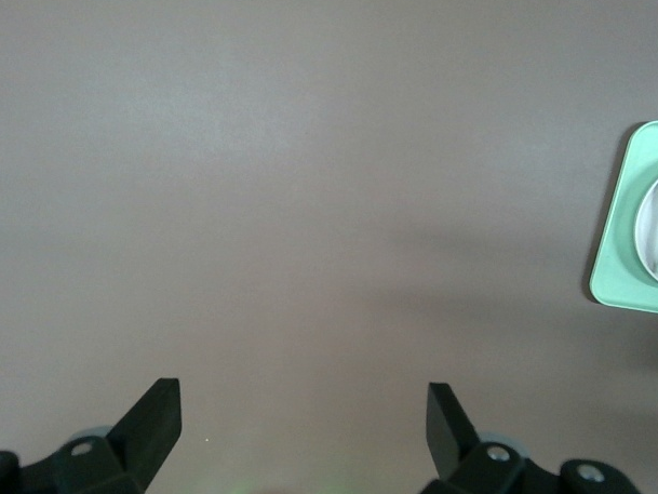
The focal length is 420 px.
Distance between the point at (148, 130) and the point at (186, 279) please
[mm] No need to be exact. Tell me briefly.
223 millimeters or so.
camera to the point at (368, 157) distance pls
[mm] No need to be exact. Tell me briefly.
593 millimeters or so.
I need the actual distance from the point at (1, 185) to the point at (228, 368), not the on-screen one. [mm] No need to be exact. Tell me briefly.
About 432 millimeters.
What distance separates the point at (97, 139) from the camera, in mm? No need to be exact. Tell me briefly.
The point at (97, 139) sits about 600 millimeters away.
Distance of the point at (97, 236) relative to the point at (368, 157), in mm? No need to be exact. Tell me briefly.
Just about 419 millimeters.
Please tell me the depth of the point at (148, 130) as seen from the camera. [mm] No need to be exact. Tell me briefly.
Roughly 595 millimeters.
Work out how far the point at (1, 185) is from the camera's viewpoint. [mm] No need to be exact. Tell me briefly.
615 millimeters or so.
